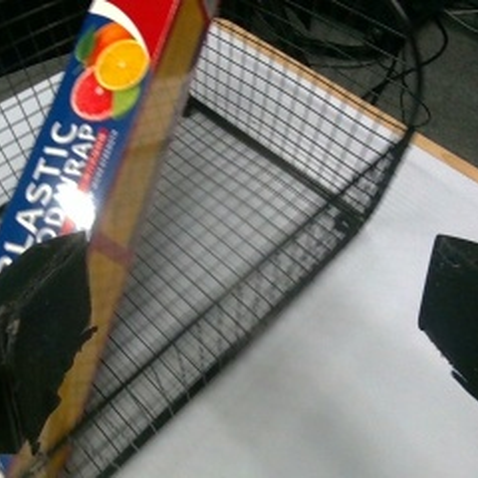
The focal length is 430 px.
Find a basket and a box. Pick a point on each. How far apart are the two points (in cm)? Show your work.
Basket: pixel (224, 253), depth ~ 31.1 cm
Box: pixel (88, 176), depth ~ 20.8 cm
Difference in the image plane ~ 7.9 cm
Depth difference = 31.1 - 20.8 = 10.3 cm
Distance = sqrt(difference in the image plane**2 + depth difference**2) = sqrt(7.9**2 + 10.3**2) = 13.0 cm
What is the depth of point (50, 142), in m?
0.217
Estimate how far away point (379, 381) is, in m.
0.266
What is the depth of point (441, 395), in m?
0.261
